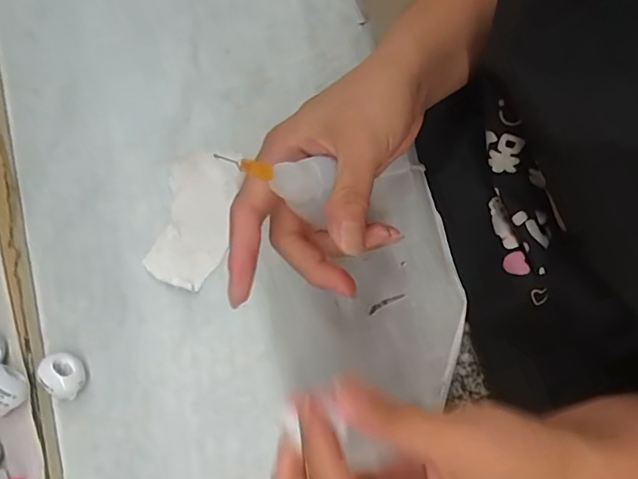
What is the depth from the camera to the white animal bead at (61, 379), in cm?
28.2
